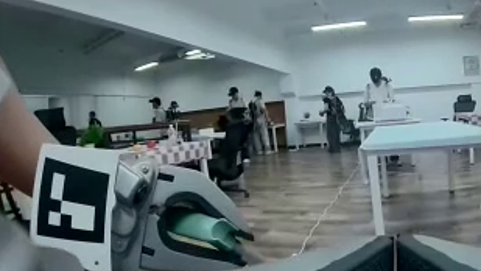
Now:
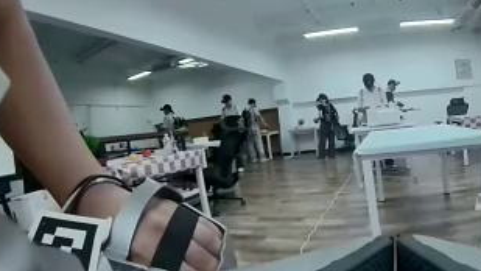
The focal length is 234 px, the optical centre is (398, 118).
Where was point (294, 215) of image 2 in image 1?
[298, 209]
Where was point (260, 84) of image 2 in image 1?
[267, 77]
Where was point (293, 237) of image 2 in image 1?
[296, 231]
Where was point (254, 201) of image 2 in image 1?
[258, 194]
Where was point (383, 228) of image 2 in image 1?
[387, 224]
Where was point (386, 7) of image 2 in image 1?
[395, 1]
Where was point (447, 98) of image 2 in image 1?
[454, 95]
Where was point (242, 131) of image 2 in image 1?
[247, 123]
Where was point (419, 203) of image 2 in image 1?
[423, 200]
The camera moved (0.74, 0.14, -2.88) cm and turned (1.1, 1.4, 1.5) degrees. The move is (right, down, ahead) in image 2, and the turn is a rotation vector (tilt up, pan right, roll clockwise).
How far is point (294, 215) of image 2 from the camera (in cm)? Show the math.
Same point in image 1: (298, 209)
Lens distortion: too large to triangulate
Depth by eye ≈ 211.8 cm
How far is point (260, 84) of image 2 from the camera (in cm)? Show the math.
Same point in image 1: (267, 77)
Lens distortion: too large to triangulate
Depth by eye ≈ 522.5 cm
